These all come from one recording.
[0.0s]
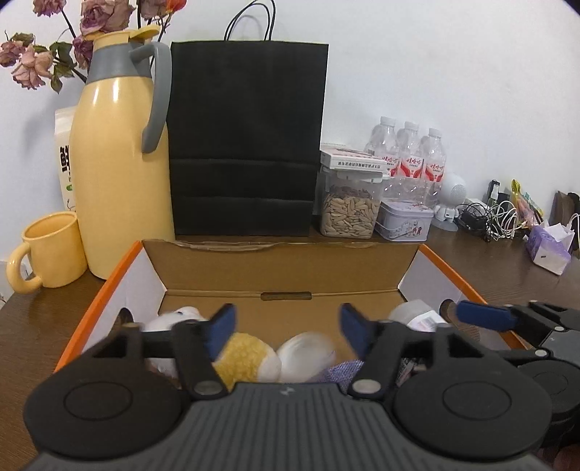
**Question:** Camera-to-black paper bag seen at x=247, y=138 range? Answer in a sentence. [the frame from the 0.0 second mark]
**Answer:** The black paper bag seen at x=247, y=138 has a depth from the camera of 39.7 centimetres.

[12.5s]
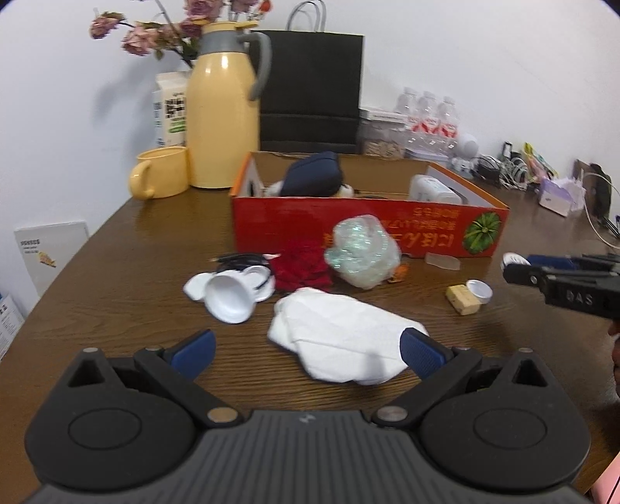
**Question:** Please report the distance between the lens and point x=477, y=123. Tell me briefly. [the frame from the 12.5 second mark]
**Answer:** From the lens, point x=477, y=123 is about 72.4 centimetres away.

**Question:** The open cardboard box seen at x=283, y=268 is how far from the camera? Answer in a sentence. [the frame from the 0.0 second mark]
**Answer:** The open cardboard box seen at x=283, y=268 sits 29.7 centimetres from the camera.

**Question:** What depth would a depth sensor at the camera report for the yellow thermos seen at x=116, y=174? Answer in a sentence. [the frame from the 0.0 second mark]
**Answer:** The yellow thermos seen at x=116, y=174 has a depth from the camera of 25.1 centimetres.

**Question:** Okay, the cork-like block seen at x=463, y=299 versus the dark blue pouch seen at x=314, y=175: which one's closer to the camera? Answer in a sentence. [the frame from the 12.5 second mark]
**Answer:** The nearer to the camera, of the cork-like block seen at x=463, y=299 and the dark blue pouch seen at x=314, y=175, is the cork-like block.

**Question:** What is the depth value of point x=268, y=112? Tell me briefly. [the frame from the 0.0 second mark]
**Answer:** The camera sees point x=268, y=112 at a depth of 38.2 centimetres.

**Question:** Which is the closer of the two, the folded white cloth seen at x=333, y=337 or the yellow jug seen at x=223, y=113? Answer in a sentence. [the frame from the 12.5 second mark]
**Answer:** Comparing the folded white cloth seen at x=333, y=337 with the yellow jug seen at x=223, y=113, the nearer to the camera is the folded white cloth.

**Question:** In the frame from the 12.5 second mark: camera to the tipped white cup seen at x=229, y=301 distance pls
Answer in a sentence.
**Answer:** The tipped white cup seen at x=229, y=301 is at a depth of 21.7 centimetres.

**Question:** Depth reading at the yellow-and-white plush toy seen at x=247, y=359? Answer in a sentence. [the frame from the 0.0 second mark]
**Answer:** The distance from the camera to the yellow-and-white plush toy seen at x=247, y=359 is 15.8 centimetres.

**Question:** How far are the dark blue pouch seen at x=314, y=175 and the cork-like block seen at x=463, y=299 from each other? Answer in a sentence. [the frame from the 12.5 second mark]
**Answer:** The segment joining the dark blue pouch seen at x=314, y=175 and the cork-like block seen at x=463, y=299 has a length of 19.2 centimetres.

